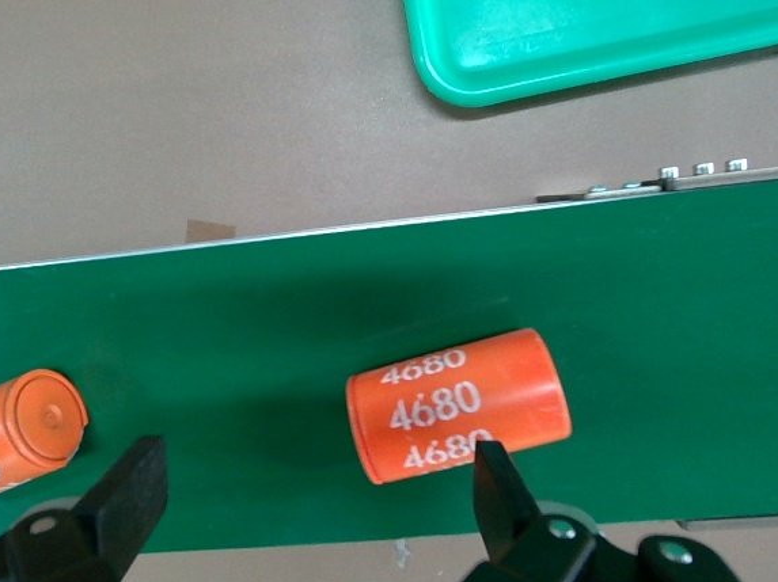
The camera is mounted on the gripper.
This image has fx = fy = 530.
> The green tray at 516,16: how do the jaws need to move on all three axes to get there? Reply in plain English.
You'd move 9.6 centimeters right, 17.7 centimeters up and 13.6 centimeters forward.
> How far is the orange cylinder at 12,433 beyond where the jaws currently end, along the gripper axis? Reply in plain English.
It's 5.2 centimeters.
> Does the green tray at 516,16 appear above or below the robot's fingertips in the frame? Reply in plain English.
The green tray at 516,16 appears above the robot's fingertips in the frame.
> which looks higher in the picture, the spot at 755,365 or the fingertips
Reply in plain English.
In the picture, the spot at 755,365 appears higher than the fingertips.
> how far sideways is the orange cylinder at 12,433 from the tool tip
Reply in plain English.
Should be 13.2 centimeters left.
